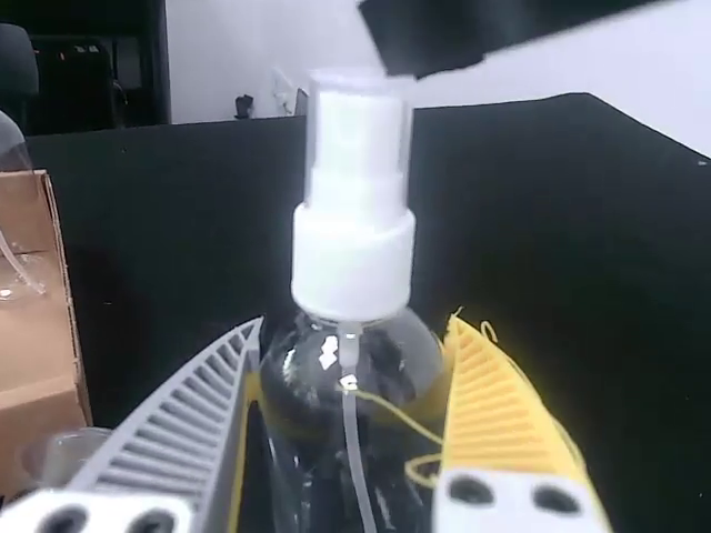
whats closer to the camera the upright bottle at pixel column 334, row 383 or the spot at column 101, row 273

the upright bottle at pixel column 334, row 383

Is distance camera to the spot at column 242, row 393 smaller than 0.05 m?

no

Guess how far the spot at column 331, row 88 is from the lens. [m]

about 0.091 m

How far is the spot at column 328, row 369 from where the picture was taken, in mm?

about 105 mm

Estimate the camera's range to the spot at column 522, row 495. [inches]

about 2.9 in

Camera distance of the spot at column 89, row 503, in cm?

about 7.0 cm

